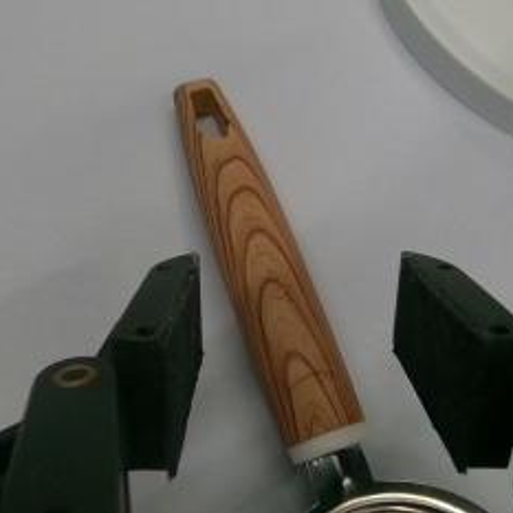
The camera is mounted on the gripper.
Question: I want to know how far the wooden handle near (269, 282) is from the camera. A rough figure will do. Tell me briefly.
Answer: Roughly 6 inches from the viewpoint.

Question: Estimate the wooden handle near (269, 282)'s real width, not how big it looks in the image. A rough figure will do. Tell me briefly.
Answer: roughly 1 inch

